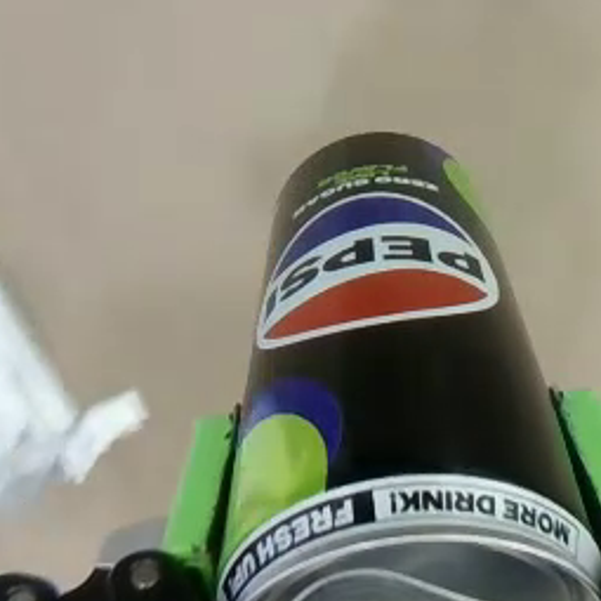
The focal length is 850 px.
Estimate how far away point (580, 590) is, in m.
0.10
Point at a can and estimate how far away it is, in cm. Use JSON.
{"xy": [408, 555], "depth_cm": 9.6}
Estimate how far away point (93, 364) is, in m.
0.42
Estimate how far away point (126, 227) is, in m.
0.40
